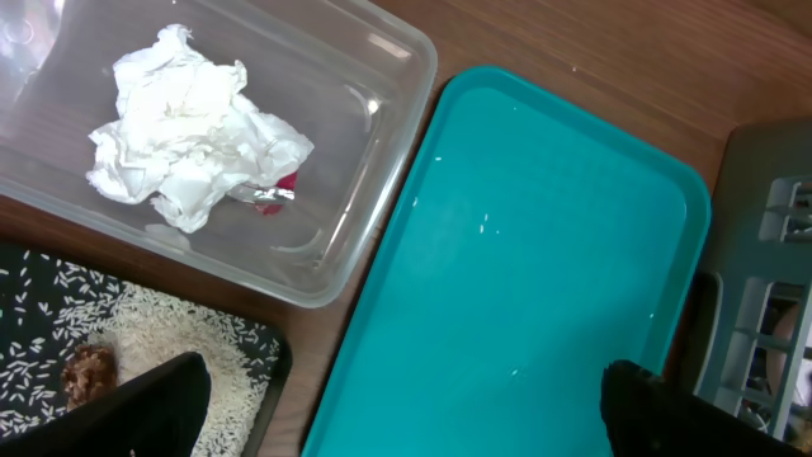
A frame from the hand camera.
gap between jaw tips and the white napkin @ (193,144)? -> 9.6 in
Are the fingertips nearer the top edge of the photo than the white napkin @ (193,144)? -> no
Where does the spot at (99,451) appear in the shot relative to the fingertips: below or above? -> below
